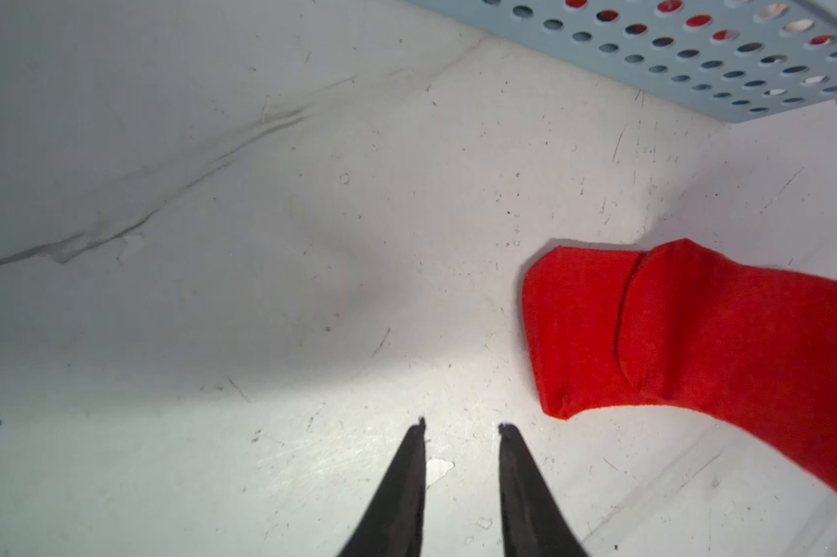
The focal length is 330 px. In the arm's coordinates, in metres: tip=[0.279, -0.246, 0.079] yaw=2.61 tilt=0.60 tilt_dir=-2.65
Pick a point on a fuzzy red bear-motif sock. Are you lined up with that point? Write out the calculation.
Fuzzy red bear-motif sock: at (810, 360)
Spot straight below the gripper: (425, 379)
Gap right in the image: about 0.137 m
Gap up in the image: about 0.013 m
Image right, in the arm's axes = (cos(yaw), sin(yaw)) = (cos(2.61), sin(2.61)) = (-0.862, 0.507)
Image up, in the arm's axes = (-sin(yaw), cos(yaw)) = (-0.507, -0.862)
Move = gap right * image right + gap up * image up = 0.137 * (-0.862, 0.507) + 0.013 * (-0.507, -0.862) = (-0.125, 0.058) m
Goal = tip + move = (0.279, -0.246) + (-0.125, 0.058) = (0.154, -0.188) m
Length of the move = sqrt((-0.125)^2 + 0.058^2) = 0.138 m
Lined up (within 0.02 m)? 0.138 >= 0.02, so no
